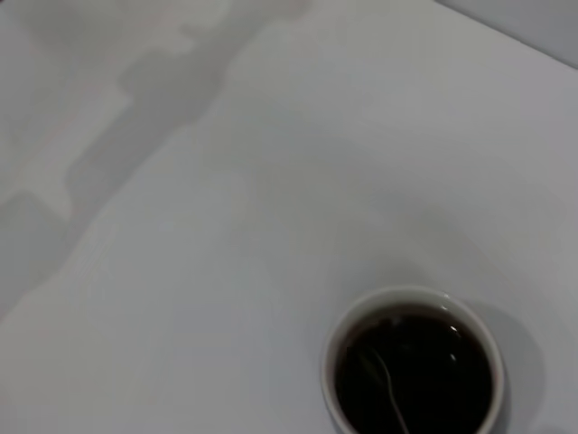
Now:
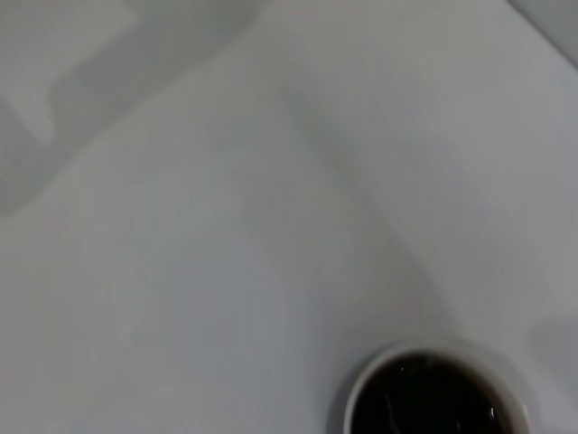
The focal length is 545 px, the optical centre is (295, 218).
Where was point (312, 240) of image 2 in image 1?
[295, 238]
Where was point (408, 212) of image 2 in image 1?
[376, 192]
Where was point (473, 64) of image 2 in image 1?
[409, 56]
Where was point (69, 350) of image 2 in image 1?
[103, 382]
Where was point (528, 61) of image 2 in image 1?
[457, 40]
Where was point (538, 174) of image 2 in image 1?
[487, 131]
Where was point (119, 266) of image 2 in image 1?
[134, 301]
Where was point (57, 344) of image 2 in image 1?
[92, 380]
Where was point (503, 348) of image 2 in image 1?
[487, 289]
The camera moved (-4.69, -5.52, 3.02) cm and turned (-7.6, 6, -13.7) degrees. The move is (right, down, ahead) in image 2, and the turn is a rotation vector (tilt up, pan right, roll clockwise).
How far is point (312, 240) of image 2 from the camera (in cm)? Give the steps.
Match in image 1: (295, 238)
Lens distortion: small
Without the rotation = (295, 238) rotated by (7.6, -6, 13.7) degrees = (242, 159)
Shift in y = 159 − 240 = -81 px
Pixels from centre = 159 − 218 = -59 px
Depth = (focal length × move down − pixels from centre × move ahead) ÷ shift = (545 × (-5.52) − (-59) × 3.02) ÷ (-81) = (-3008.4 − (-178.18)) ÷ (-81) = -2830.22 ÷ (-81) = 34.9 cm
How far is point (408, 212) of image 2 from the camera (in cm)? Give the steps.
Match in image 1: (376, 192)
Lens distortion: small
Without the rotation = (376, 192) rotated by (7.6, -6, 13.7) degrees = (332, 133)
Shift in y = 133 − 212 = -79 px
Pixels from centre = 133 − 218 = -85 px
Depth = (focal length × move down − pixels from centre × move ahead) ÷ shift = (545 × (-5.52) − (-85) × 3.02) ÷ (-79) = (-3008.4 − (-256.7)) ÷ (-79) = -2751.7 ÷ (-79) = 34.8 cm
